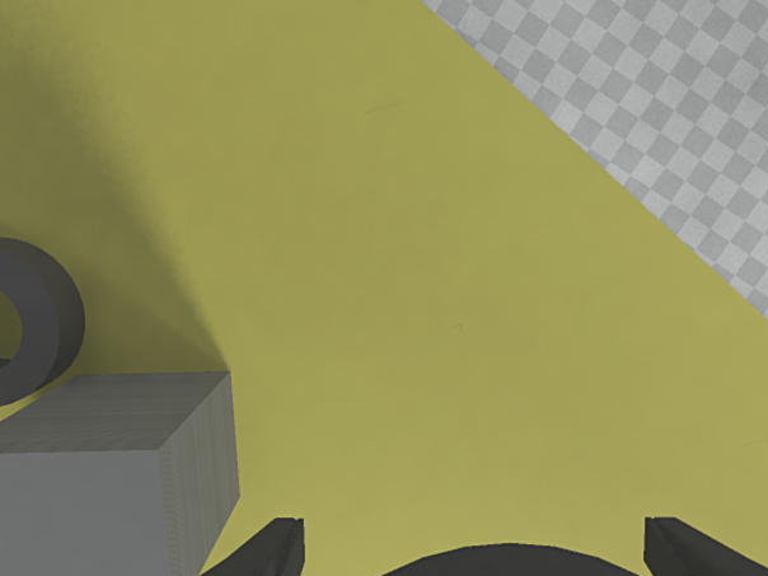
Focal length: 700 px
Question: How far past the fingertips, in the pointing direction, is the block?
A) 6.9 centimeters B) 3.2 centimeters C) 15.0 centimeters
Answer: B) 3.2 centimeters

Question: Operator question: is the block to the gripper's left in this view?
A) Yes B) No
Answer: A) Yes

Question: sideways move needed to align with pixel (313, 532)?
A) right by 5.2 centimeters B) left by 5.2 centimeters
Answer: B) left by 5.2 centimeters

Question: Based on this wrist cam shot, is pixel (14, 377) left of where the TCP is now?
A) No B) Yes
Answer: B) Yes

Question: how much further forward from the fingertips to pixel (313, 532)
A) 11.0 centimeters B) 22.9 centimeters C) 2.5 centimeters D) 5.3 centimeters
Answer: A) 11.0 centimeters

